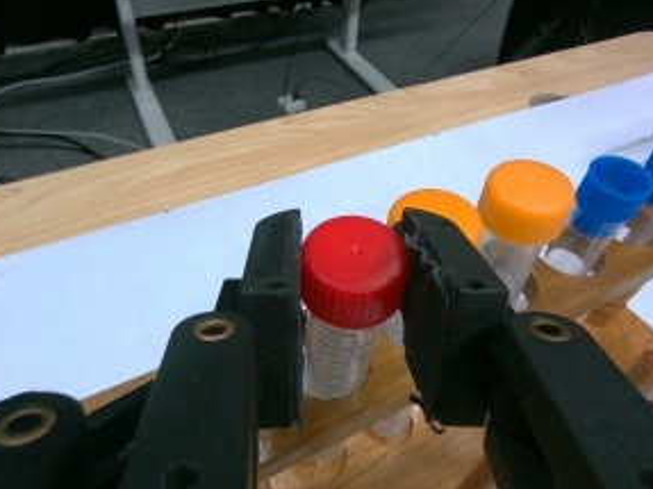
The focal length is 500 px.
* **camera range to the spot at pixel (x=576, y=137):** 37.4 cm
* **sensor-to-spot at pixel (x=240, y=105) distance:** 157.0 cm
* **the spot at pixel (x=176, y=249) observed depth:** 27.1 cm
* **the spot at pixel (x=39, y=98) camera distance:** 155.0 cm
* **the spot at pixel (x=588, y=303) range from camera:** 15.3 cm
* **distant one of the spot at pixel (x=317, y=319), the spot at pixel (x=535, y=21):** the spot at pixel (x=535, y=21)
